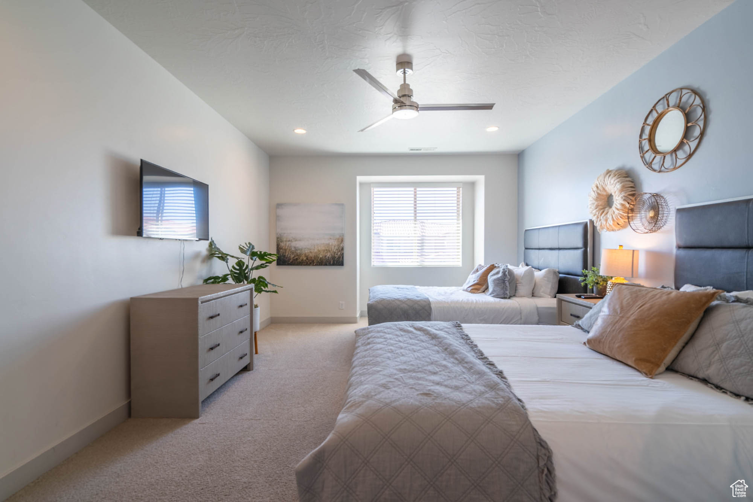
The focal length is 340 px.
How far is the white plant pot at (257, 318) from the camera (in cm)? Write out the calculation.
Edges: (257, 305), (257, 332)
Real size ≈ 28.4 cm
Apparent size = 332 - 305 = 27 px
Depth = focal length * real size / apparent size = 340 * 28.4 / 27 = 357.6 cm
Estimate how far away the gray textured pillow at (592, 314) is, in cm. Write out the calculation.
Edges: (574, 326), (606, 299)
Real size ≈ 27.8 cm
Apparent size = sqrt((606 - 574)^2 + (326 - 299)^2) = 42 px
Depth = focal length * real size / apparent size = 340 * 27.8 / 42 = 225.0 cm
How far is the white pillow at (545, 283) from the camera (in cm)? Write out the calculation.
Edges: (548, 268), (547, 298)
Real size ≈ 33.5 cm
Apparent size = sqrt((548 - 547)^2 + (298 - 268)^2) = 30 px
Depth = focal length * real size / apparent size = 340 * 33.5 / 30 = 379.7 cm
